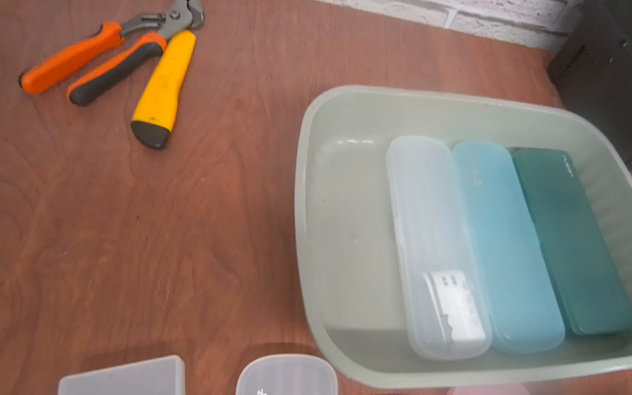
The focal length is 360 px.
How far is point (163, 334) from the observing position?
293mm

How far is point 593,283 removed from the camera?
31.4cm

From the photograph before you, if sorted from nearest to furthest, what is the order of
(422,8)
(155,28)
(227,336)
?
(227,336) < (155,28) < (422,8)

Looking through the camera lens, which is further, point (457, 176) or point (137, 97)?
point (137, 97)

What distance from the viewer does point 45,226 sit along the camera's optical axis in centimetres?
32.6

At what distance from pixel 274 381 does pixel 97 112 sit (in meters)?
0.295

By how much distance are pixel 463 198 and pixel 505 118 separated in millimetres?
104

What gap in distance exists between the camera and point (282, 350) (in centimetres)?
29.4

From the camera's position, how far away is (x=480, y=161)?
378 millimetres

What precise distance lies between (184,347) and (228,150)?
0.576 ft

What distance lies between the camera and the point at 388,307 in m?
0.313

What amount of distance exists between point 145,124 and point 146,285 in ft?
0.466

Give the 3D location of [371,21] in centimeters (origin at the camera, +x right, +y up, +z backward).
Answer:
(8.1, 23.2, -50.6)

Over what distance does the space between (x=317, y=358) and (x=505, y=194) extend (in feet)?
0.817

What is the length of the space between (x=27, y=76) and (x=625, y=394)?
617 millimetres

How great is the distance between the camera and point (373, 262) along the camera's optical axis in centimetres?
33.1

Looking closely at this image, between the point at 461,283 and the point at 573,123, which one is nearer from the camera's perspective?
the point at 461,283

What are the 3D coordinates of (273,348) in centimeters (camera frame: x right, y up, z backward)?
(-3.2, -11.4, -29.4)

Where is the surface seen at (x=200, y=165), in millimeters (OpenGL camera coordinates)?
(-108, 28, -367)

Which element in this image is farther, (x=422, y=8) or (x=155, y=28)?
(x=422, y=8)

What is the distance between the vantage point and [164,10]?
1.519ft

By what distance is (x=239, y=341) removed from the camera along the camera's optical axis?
29.5cm

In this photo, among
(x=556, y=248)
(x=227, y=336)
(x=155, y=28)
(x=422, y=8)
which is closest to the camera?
(x=227, y=336)
